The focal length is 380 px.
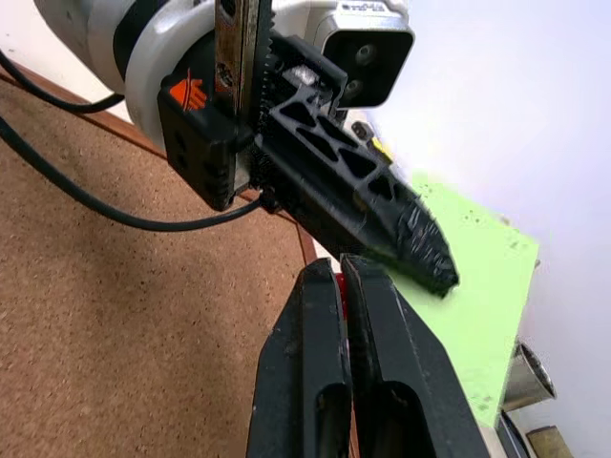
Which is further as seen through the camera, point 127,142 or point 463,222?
point 127,142

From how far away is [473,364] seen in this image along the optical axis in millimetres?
109

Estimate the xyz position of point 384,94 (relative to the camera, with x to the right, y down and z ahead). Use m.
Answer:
(0.038, -0.062, 0.172)

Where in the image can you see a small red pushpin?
(342, 293)

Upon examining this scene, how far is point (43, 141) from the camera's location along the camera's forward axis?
203mm

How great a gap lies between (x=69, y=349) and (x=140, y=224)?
3.06 inches

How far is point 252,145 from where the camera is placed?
11.7 cm

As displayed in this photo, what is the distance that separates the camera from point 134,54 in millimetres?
115

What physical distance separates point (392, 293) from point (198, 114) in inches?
2.92

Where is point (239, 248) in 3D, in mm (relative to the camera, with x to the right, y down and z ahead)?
(-45, 14, 271)

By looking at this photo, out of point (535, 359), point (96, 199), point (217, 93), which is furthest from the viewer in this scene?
point (535, 359)

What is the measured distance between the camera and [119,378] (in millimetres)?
160

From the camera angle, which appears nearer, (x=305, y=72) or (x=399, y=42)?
(x=305, y=72)

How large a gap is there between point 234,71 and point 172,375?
0.471 ft

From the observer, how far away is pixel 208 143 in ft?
0.348

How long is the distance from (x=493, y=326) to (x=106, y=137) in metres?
0.239

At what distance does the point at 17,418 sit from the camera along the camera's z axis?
0.422 ft

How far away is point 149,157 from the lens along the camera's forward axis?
0.257 metres
